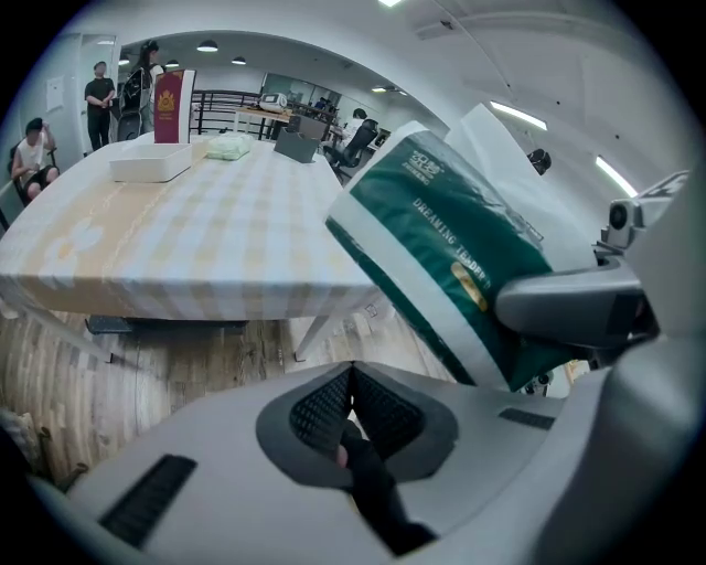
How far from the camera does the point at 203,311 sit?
21.3cm

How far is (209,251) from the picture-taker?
0.196 m

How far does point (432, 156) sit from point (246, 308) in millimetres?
299

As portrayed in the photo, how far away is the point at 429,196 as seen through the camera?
0.291 feet

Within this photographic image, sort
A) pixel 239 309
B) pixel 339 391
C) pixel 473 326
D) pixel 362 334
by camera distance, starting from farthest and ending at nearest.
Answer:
1. pixel 362 334
2. pixel 239 309
3. pixel 473 326
4. pixel 339 391

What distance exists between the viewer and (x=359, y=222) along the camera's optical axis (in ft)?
0.335

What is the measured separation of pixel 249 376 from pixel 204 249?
774 millimetres

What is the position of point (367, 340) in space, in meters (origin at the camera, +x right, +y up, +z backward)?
(0.103, -0.401, -1.114)

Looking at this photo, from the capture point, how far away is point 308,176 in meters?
0.489

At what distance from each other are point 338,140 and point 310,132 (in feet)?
8.055

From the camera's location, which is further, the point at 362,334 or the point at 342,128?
the point at 342,128

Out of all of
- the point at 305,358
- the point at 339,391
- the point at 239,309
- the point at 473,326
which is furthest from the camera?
the point at 305,358

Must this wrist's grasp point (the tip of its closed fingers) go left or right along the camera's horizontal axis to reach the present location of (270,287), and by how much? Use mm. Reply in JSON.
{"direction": "left", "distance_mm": 123}

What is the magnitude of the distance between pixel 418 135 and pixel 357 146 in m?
2.884

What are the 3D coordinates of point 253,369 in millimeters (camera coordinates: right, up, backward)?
(-504, -439, -716)

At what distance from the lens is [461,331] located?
9.3cm

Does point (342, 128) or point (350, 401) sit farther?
point (342, 128)

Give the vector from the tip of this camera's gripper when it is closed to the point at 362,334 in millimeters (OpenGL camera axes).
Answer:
(57, -310, -1012)

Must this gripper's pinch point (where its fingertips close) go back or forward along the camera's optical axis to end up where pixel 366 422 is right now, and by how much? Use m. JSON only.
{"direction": "back", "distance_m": 0.041}

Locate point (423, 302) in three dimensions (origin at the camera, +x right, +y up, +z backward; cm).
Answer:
(4.3, -1.3, -9.8)

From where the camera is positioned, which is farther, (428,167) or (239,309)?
(239,309)

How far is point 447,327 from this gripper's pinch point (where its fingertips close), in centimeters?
5.9

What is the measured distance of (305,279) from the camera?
242 millimetres

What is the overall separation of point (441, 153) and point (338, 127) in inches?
133.76

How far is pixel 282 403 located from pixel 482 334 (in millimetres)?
114

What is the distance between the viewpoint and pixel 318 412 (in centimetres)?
5.5

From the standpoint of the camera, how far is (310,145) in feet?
1.685
